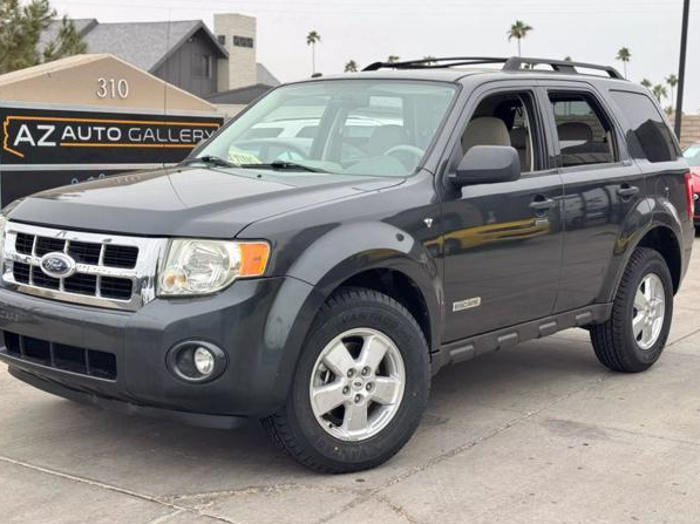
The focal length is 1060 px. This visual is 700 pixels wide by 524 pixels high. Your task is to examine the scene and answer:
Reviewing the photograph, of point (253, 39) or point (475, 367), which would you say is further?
point (253, 39)

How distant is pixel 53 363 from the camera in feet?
14.8

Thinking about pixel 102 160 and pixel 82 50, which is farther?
pixel 82 50

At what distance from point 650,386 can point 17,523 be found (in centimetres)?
393

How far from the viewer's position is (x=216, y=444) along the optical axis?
5.06 meters

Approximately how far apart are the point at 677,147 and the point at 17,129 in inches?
181

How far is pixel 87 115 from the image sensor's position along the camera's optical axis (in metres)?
7.97

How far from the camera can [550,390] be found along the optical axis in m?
6.28

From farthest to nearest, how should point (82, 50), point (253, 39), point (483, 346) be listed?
point (253, 39), point (82, 50), point (483, 346)

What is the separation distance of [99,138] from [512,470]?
4.66 m

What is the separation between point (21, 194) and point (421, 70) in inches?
128

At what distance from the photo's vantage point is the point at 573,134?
6.20 meters

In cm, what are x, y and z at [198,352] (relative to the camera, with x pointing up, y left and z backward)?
(-36, 60, -419)

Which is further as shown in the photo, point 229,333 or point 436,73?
point 436,73

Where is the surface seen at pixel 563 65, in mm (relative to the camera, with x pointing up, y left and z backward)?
(1209, -1310, -6498)

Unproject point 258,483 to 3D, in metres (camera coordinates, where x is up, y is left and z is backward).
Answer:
(-0.95, 0.39, -4.52)

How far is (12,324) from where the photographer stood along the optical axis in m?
4.62

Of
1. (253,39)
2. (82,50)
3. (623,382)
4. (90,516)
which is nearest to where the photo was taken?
(90,516)

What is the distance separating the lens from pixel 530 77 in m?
5.97

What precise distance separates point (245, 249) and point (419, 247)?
99 centimetres

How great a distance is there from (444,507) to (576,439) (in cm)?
124

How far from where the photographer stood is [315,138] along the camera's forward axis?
18.3ft

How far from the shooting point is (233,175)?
5.15 meters
